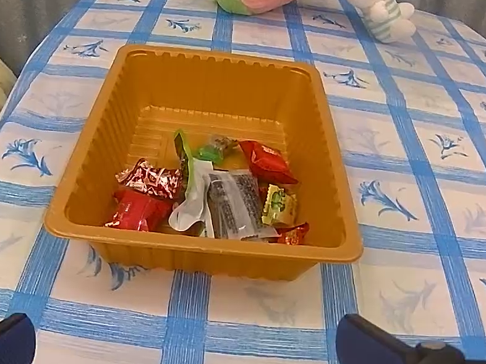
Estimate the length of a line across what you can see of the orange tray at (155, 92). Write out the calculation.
Real size: about 21.3 cm
Opposite edges: (74, 149), (345, 175)
Size in pixels = sqrt((345 - 74)^2 + (175 - 149)^2) = 272 px
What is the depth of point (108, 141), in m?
0.40
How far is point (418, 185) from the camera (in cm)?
44.3
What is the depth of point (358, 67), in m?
0.61
